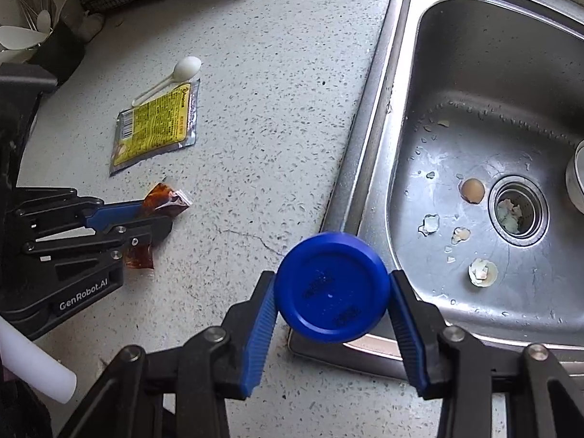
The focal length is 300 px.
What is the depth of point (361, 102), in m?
0.20
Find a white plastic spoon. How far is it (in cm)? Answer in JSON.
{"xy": [186, 69], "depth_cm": 22.7}
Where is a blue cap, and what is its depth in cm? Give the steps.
Pixel: (332, 283)
Edge pixels: (292, 248), (371, 328)
Size in pixels = sqrt((371 - 292)**2 + (328 - 248)**2) = 112 px
Physical size ~ 3.9 cm
Depth = focal length * physical size / size in pixels = 300 * 3.9 / 112 = 10.4 cm
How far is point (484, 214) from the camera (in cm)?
35.7
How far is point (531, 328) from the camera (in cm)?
29.5
